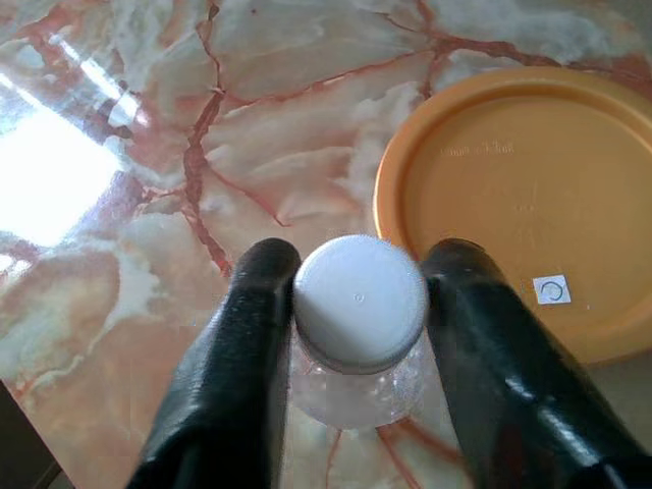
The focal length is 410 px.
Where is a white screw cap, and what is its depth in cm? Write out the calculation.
Location: (361, 292)
Opposite edges: (360, 235), (360, 373)
Span in the image = 373 - 235 = 138 px
Actual span ≈ 2.9 cm
Depth = focal length × actual span / span in the image = 410 × 2.9 / 138 = 8.6 cm
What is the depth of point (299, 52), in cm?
28.0
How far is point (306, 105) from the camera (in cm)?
26.2
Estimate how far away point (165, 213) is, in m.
0.250
